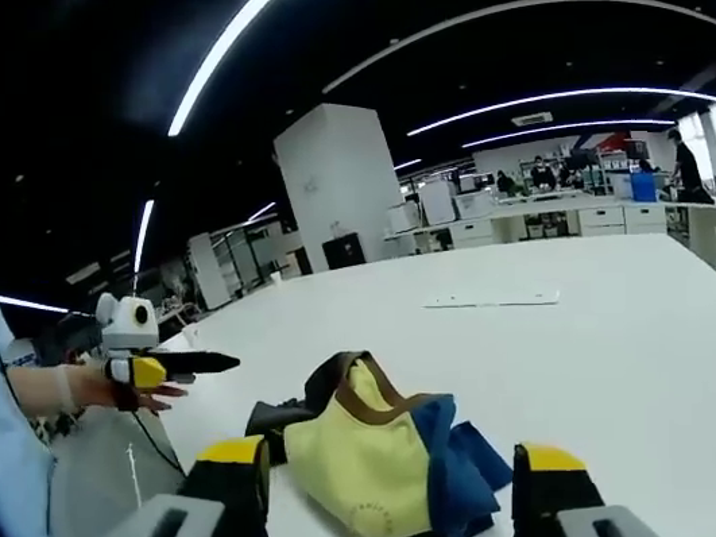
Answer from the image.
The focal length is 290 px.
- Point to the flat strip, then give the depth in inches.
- <491, 298>, 21 inches
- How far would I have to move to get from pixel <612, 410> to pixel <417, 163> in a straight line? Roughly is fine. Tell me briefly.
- roughly 249 inches
